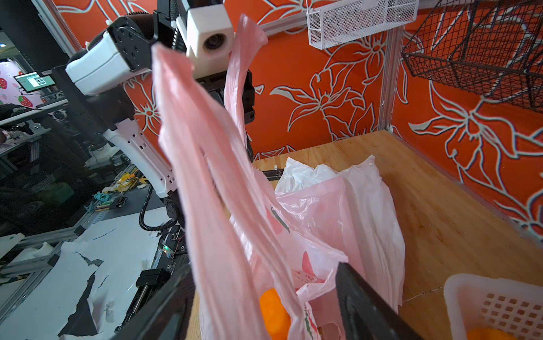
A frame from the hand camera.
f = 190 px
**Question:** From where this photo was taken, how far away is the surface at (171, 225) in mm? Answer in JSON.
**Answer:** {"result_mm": 575}

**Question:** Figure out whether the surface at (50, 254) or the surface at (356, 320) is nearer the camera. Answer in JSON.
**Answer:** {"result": "surface at (356, 320)"}

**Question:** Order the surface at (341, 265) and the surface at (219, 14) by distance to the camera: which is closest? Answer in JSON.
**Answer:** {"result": "surface at (341, 265)"}

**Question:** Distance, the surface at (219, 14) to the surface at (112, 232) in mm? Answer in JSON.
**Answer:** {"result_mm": 785}

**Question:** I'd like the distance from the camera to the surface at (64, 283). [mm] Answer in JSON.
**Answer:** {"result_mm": 542}

